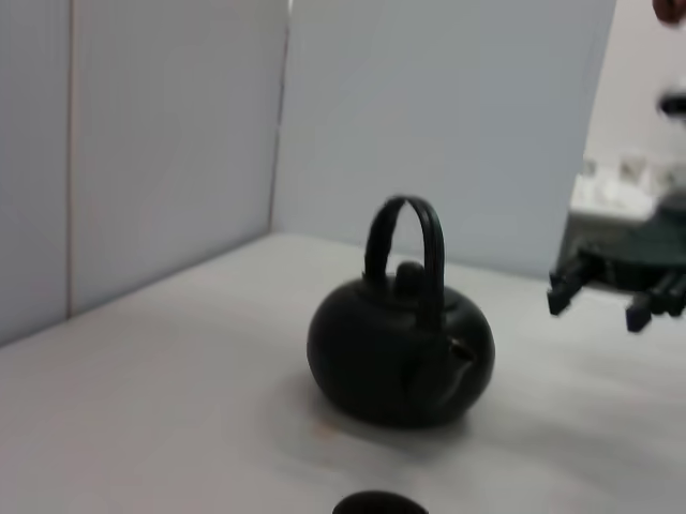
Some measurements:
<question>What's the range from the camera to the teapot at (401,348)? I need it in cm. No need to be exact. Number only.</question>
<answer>41</answer>
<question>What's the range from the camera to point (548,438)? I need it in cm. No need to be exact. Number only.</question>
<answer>46</answer>
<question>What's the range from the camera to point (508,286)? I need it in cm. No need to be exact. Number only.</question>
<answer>81</answer>
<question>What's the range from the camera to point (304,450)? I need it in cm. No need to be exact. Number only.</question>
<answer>42</answer>
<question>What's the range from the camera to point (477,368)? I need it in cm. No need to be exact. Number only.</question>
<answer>43</answer>
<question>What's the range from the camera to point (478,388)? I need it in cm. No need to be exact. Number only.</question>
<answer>44</answer>
